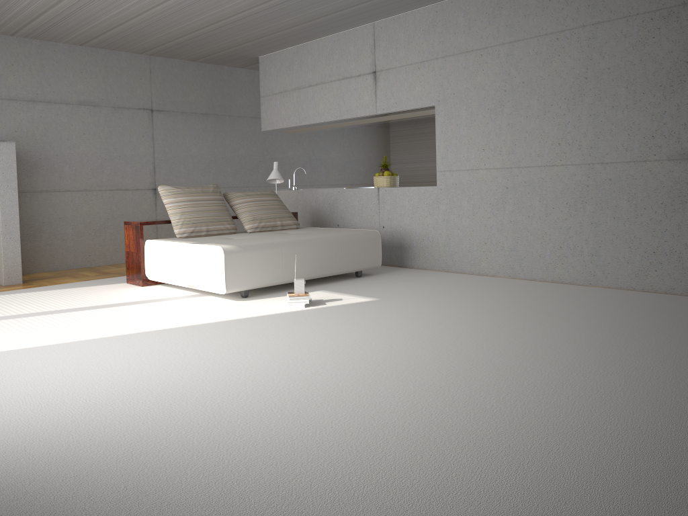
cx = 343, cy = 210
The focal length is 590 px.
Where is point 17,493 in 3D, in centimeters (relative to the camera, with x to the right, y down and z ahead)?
(-113, 98, 206)

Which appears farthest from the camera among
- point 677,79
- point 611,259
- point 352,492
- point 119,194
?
point 119,194

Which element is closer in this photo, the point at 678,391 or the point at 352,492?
the point at 352,492

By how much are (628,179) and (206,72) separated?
683 centimetres

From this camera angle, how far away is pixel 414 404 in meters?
2.79

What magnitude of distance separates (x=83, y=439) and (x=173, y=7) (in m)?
5.48

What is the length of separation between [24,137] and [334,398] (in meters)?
6.81

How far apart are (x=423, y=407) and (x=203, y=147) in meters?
7.77

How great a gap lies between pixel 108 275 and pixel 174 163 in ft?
7.96

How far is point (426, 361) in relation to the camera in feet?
11.4

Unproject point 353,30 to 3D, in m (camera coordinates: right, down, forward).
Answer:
(0.13, -2.40, 7.91)

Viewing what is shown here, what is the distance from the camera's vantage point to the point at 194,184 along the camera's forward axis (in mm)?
9666

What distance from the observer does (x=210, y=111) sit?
9863mm

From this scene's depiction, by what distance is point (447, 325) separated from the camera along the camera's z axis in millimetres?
4333

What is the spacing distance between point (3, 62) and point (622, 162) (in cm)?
750

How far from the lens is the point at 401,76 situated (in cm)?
736

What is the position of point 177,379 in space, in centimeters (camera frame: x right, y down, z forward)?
(-92, 93, 327)

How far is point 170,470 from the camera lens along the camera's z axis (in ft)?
7.21

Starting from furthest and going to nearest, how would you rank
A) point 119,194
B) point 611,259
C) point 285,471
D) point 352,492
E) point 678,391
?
point 119,194 → point 611,259 → point 678,391 → point 285,471 → point 352,492

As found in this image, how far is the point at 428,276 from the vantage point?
6688mm

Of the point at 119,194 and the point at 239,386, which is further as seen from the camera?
the point at 119,194

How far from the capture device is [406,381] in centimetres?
311

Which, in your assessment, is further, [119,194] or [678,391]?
[119,194]
